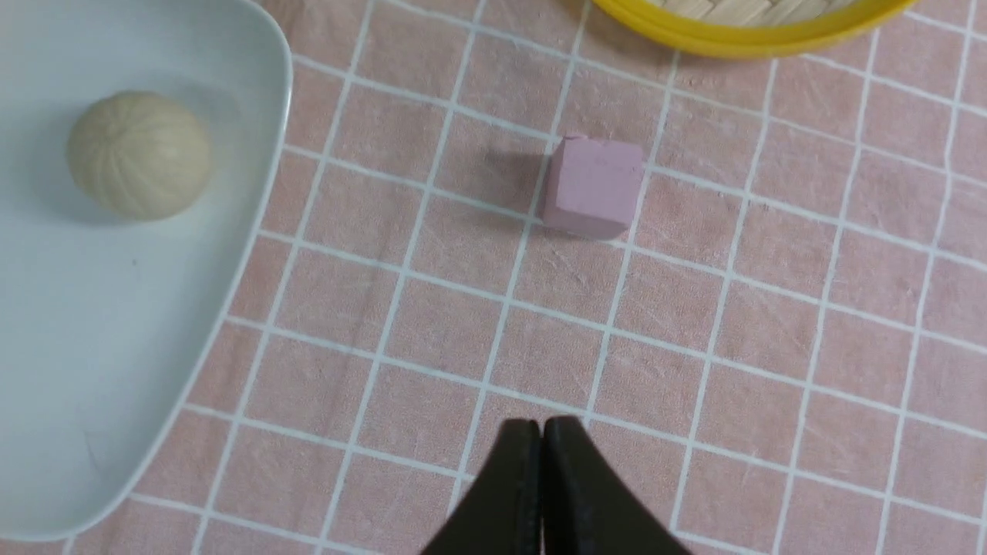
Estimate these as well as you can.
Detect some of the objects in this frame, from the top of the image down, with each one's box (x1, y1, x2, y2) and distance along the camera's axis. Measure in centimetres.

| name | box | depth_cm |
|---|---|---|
| yellow basket | [594, 0, 915, 59] | 32.5 |
| white oval tray | [0, 0, 291, 540] | 29.3 |
| beige round ball | [66, 91, 212, 220] | 26.2 |
| pink cube block | [542, 136, 644, 240] | 29.1 |

